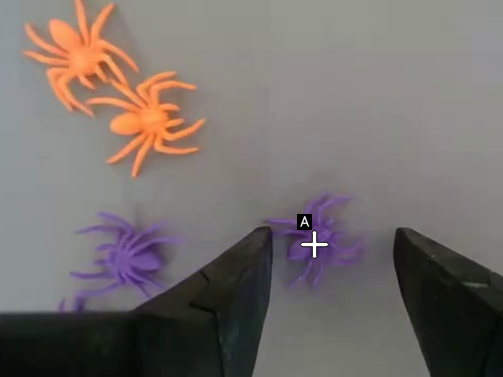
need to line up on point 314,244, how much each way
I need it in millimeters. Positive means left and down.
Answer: [7, -1]
